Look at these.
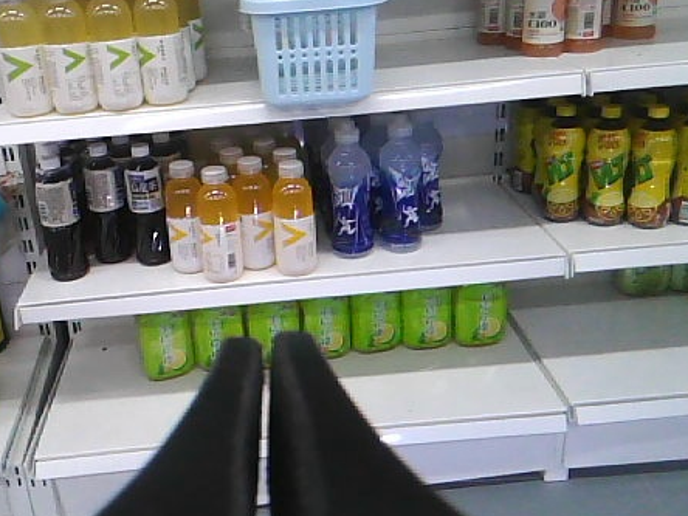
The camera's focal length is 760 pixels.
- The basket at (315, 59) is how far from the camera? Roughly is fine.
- Approximately 3 ft
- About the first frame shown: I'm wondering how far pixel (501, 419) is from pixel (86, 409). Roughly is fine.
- Approximately 2 ft
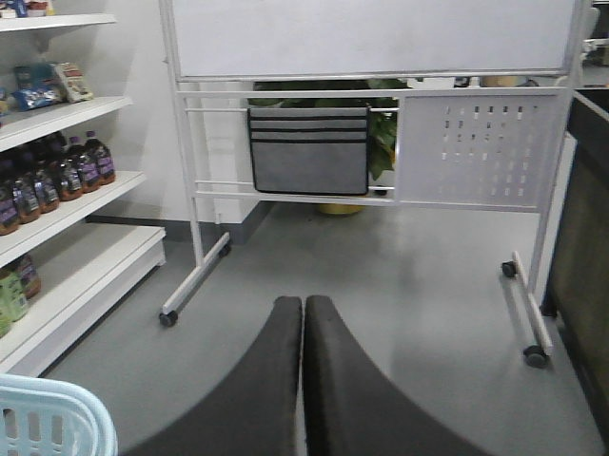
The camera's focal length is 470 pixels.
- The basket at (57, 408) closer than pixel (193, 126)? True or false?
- True
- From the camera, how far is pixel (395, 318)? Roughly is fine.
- Approximately 5 ft
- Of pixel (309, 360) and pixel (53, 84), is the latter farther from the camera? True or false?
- True
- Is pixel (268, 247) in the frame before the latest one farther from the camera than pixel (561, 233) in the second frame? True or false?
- False
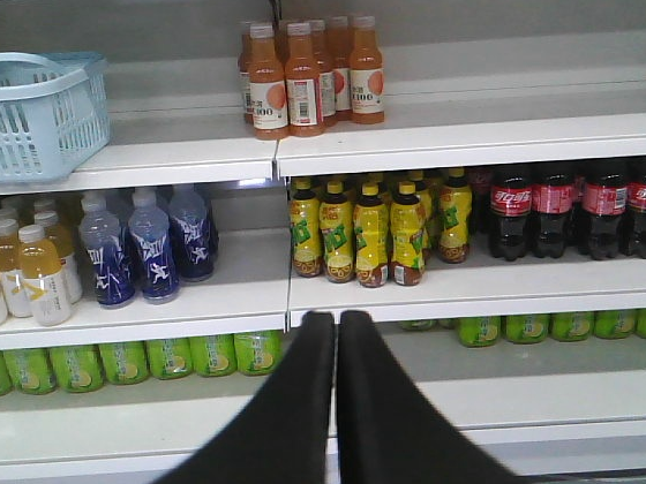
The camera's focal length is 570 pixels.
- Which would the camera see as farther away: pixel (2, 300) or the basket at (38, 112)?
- Pixel (2, 300)
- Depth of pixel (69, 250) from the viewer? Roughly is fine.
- Approximately 4 ft
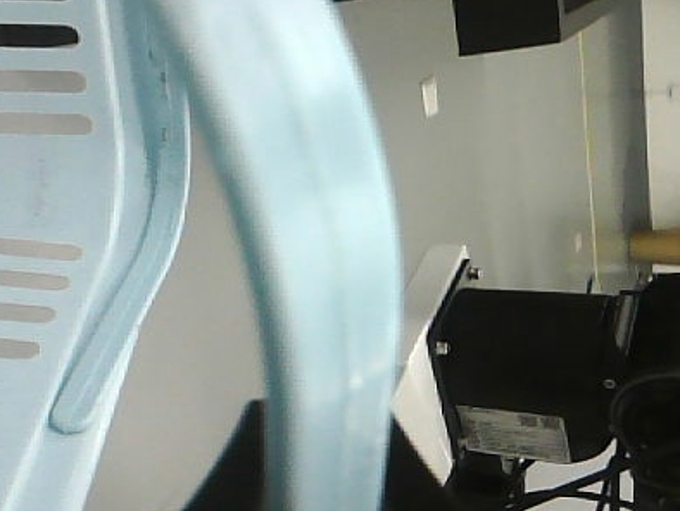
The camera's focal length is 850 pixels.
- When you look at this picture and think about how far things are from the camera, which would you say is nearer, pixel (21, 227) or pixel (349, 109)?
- Pixel (349, 109)
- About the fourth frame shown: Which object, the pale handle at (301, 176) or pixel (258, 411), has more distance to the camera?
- Pixel (258, 411)
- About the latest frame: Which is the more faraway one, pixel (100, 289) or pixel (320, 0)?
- Pixel (100, 289)
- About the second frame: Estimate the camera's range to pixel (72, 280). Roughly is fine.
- Approximately 5 ft
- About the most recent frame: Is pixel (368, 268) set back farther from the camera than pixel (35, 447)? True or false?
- False
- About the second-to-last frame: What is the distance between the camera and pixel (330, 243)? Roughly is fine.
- Approximately 4 ft
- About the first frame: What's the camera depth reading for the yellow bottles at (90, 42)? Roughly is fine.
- Approximately 3 ft
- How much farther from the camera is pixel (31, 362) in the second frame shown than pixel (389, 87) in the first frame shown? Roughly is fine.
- 1 ft
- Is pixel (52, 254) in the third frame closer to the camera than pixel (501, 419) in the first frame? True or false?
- True
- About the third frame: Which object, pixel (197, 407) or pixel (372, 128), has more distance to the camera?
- Pixel (197, 407)
